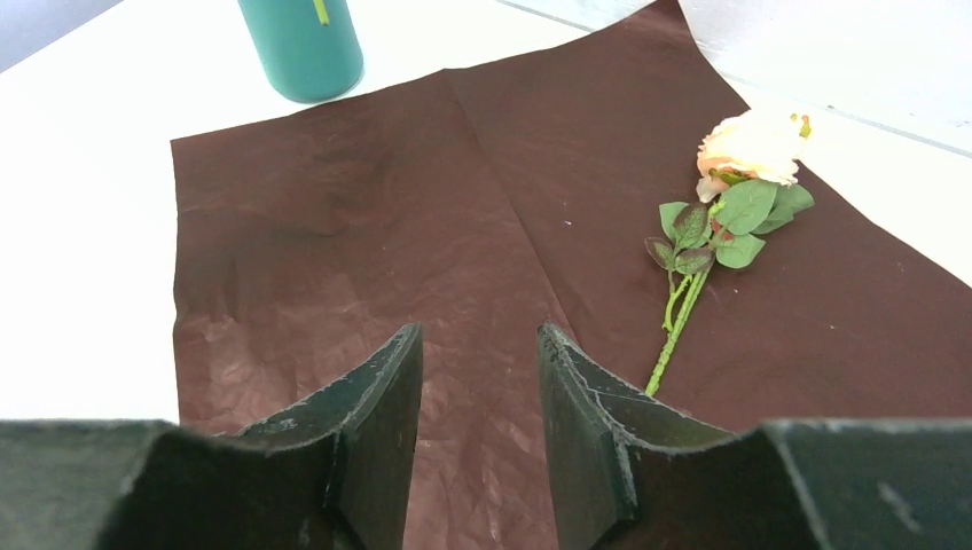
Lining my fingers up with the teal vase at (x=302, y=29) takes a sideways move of 156 millimetres to the left.
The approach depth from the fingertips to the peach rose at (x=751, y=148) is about 227 millimetres.
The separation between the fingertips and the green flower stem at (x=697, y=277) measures 263 millimetres.
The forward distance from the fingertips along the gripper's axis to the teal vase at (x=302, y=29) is 355 millimetres.
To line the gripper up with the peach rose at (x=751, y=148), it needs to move 203 millimetres to the right.
